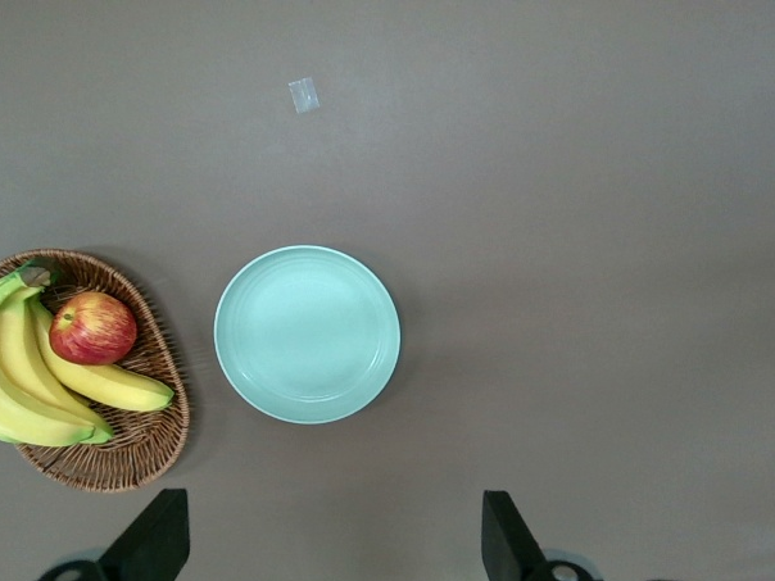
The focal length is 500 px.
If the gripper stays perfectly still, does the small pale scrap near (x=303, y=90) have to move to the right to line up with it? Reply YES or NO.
YES
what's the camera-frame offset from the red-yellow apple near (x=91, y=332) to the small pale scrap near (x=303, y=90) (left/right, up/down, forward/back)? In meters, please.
right by 0.200, up by 0.242, forward by 0.024
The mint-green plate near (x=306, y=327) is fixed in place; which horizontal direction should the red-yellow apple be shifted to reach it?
right
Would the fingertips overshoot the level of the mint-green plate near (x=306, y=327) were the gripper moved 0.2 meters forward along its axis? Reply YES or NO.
NO
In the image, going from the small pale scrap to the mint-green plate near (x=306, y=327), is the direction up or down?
down
